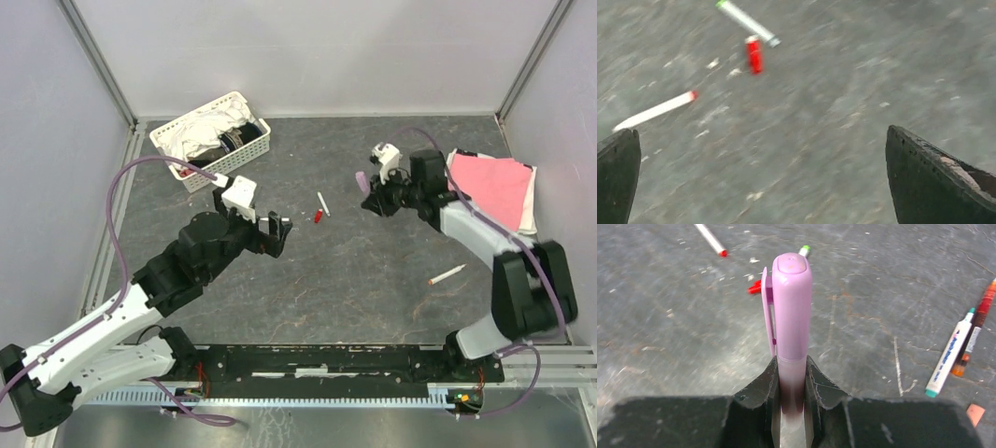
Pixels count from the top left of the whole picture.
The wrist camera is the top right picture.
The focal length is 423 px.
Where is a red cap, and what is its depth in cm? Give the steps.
Pixel: (752, 54)
Edge pixels: (751, 36), (755, 73)
Size in the image = sqrt((755 - 751)**2 + (73 - 36)**2) = 37 px
True size ~ 3.9 cm
Depth = focal length * true size / size in the image = 423 * 3.9 / 37 = 44.6 cm
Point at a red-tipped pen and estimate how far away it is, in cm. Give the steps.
Pixel: (656, 110)
Edge pixels: (612, 131), (697, 92)
Size in the image = sqrt((697 - 612)**2 + (131 - 92)**2) = 94 px
True size ~ 8.7 cm
Depth = focal length * true size / size in the image = 423 * 8.7 / 94 = 39.1 cm
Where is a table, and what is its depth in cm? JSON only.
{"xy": [815, 93], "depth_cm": 43.7}
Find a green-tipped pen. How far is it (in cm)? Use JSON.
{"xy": [747, 22], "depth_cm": 46.0}
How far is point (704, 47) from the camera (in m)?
0.45
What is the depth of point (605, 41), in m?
0.44
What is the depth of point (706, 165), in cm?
39.5
